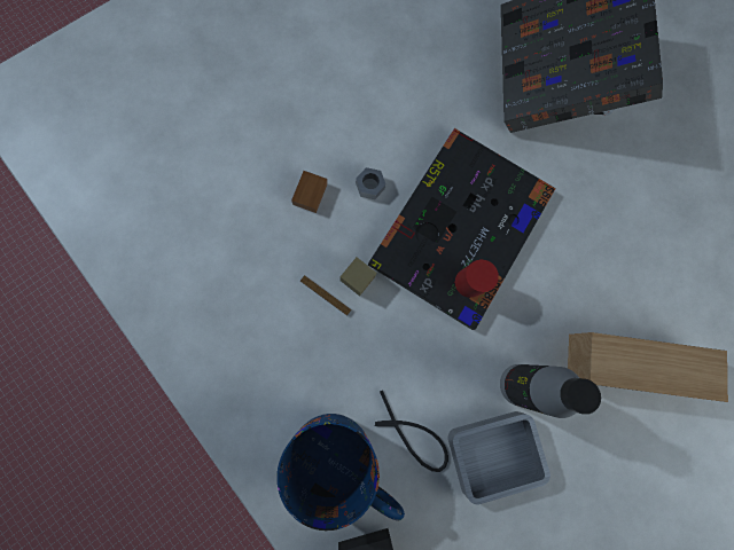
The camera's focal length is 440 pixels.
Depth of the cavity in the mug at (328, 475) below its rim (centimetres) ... 8.1 cm
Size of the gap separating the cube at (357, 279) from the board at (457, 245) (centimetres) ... 0.6 cm
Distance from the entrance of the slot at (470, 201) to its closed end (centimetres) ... 1.0 cm
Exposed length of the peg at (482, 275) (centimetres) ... 4.8 cm
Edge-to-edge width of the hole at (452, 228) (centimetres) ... 1.1 cm
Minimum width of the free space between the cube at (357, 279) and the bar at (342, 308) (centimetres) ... 1.9 cm
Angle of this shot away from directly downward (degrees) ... 11°
